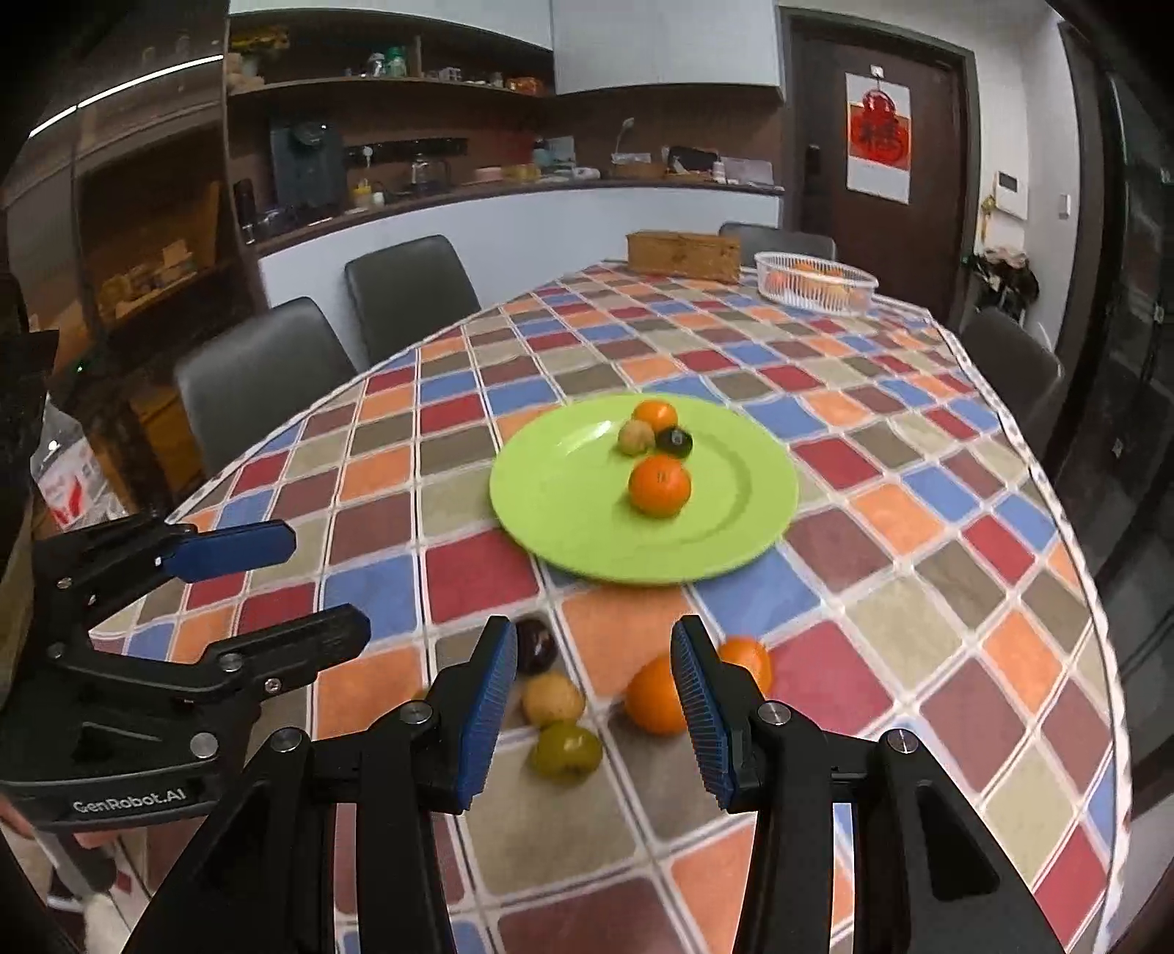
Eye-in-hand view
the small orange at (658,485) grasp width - 4 cm.
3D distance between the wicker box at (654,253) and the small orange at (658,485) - 81 cm.
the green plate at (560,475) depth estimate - 34 cm.
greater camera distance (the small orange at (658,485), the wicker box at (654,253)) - The wicker box.
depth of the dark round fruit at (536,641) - 21 cm.
